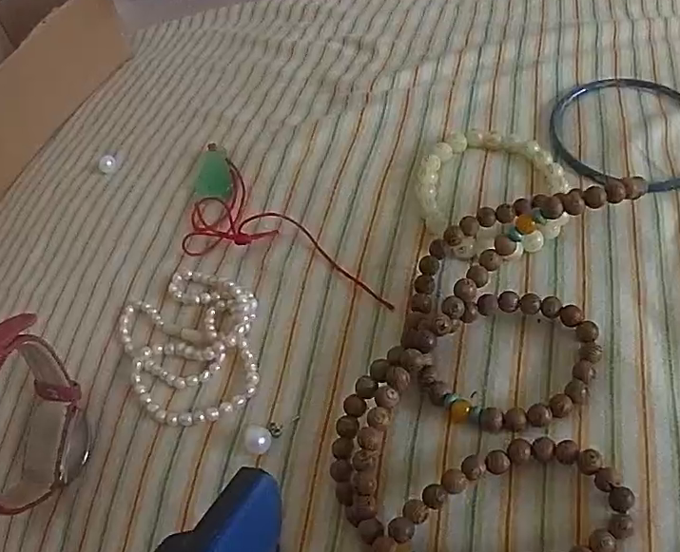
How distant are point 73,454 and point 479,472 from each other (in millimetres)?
139

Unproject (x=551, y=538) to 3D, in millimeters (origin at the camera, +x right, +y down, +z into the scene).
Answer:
(51, 67, 131)

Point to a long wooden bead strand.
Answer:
(486,372)

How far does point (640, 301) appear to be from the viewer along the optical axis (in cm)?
16.6

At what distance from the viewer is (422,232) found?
0.666 feet

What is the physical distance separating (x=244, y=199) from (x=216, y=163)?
29mm

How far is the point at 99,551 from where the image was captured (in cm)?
16.0

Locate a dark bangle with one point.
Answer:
(632, 136)

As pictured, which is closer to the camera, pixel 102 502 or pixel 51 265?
pixel 102 502

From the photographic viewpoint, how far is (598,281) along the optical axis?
0.174 meters

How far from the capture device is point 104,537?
0.163 m

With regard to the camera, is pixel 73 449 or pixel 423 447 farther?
pixel 73 449

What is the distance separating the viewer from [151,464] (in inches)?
6.86

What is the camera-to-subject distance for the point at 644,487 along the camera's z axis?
130mm

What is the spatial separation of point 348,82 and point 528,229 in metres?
0.127

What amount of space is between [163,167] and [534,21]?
198 mm

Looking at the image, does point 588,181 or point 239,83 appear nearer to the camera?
point 588,181

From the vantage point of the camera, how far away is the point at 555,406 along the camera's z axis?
0.150 meters

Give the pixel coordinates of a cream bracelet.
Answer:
(486, 169)

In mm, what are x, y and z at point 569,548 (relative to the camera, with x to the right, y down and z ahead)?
(55, 70, 128)
